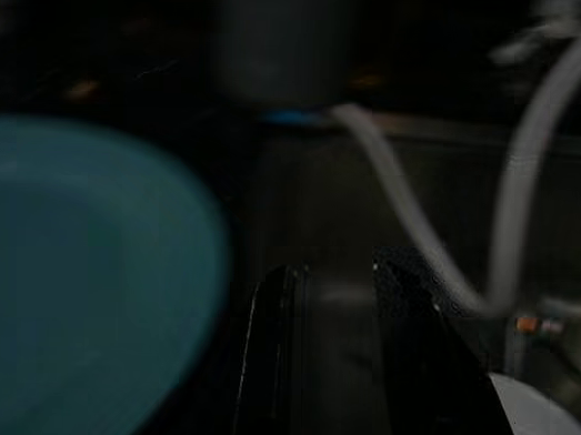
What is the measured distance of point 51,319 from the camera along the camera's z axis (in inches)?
6.64

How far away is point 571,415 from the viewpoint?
15.95 inches

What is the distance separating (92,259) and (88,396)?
64 mm

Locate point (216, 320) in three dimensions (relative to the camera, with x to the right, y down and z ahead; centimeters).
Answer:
(-2.8, 3.9, 17.3)

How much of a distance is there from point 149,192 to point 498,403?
0.611ft

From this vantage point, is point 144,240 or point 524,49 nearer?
point 144,240

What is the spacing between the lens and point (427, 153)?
39.3 cm

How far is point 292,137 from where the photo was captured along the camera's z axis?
0.342m

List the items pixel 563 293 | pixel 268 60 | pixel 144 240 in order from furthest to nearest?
pixel 563 293 > pixel 268 60 > pixel 144 240

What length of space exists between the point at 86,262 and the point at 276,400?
147 millimetres

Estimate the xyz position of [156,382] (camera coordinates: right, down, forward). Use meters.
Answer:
(-0.044, 0.054, 0.151)

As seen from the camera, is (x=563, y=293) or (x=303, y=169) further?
(x=563, y=293)

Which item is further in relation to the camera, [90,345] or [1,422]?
[90,345]

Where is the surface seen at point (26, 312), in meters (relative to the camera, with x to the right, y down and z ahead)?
(-0.098, 0.035, 0.170)

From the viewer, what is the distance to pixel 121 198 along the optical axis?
21.8 centimetres

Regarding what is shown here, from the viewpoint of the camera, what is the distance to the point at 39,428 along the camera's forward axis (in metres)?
0.136

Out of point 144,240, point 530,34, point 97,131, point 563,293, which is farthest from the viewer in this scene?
point 563,293

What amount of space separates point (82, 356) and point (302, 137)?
23.8 centimetres

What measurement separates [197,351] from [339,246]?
0.268 metres

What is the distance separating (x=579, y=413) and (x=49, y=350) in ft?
1.479

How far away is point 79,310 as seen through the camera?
0.173m

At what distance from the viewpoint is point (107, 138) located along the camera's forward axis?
0.241 metres

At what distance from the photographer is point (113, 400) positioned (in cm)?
14.4
